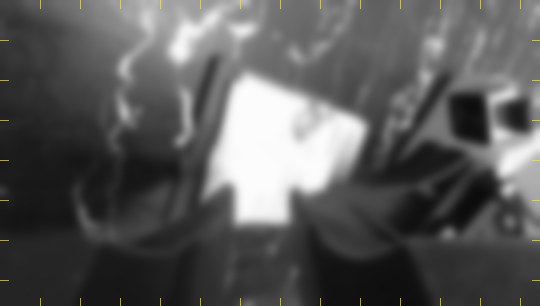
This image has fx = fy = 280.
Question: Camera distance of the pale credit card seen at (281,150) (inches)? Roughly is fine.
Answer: 7 inches or so.

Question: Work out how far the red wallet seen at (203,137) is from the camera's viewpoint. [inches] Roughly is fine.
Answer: Estimated at 6 inches.

